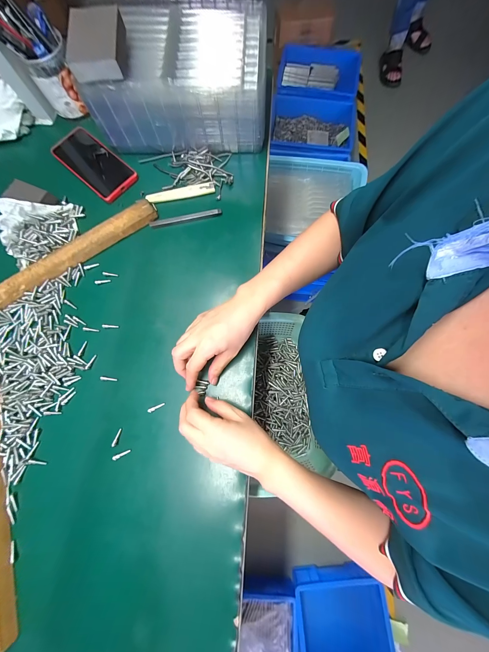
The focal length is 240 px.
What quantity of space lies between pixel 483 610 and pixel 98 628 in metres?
0.406

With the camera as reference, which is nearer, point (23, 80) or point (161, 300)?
point (161, 300)

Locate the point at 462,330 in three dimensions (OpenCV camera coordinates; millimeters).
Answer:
(144, 4, 153)

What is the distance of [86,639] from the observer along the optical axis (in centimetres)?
26.8

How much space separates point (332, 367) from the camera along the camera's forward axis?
0.732ft

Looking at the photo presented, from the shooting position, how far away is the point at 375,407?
0.631 feet

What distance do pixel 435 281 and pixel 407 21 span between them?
2.216 meters

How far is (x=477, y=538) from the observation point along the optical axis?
0.454ft

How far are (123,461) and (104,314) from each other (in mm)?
221

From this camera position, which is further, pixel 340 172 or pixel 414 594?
pixel 340 172

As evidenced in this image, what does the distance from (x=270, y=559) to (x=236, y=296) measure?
1.066 m

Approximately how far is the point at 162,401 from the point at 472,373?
1.129 ft

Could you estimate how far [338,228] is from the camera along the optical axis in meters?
0.324

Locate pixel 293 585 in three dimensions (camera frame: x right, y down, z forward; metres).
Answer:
(0.174, 0.922, 0.773)

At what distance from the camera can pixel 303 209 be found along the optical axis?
2.490 feet

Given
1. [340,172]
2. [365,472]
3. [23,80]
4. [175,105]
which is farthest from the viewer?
[340,172]

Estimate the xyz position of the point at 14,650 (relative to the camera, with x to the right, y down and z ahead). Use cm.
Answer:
(-27.0, 38.3, 26.1)

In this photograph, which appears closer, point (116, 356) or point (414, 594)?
point (414, 594)

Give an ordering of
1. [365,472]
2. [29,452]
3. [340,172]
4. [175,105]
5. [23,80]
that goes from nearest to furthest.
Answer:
[365,472] < [29,452] < [175,105] < [23,80] < [340,172]

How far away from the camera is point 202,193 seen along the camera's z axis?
439 mm

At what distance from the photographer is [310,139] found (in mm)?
1268

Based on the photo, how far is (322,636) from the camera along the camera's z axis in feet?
2.747

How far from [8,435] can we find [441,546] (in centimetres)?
50.6
